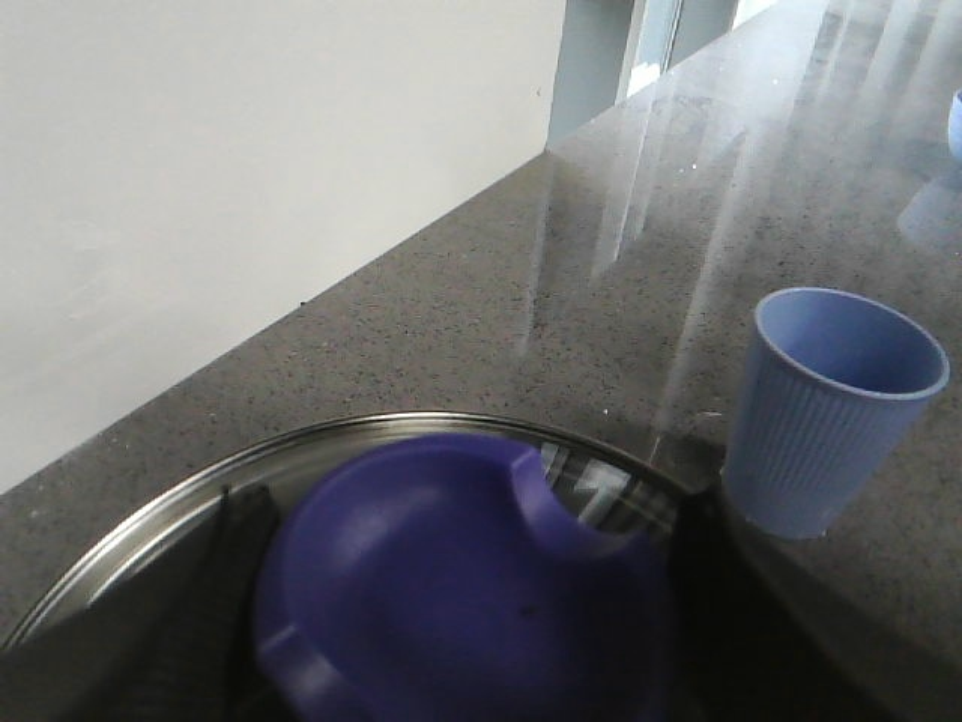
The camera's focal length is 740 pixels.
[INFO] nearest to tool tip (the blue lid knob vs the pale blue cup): The blue lid knob.
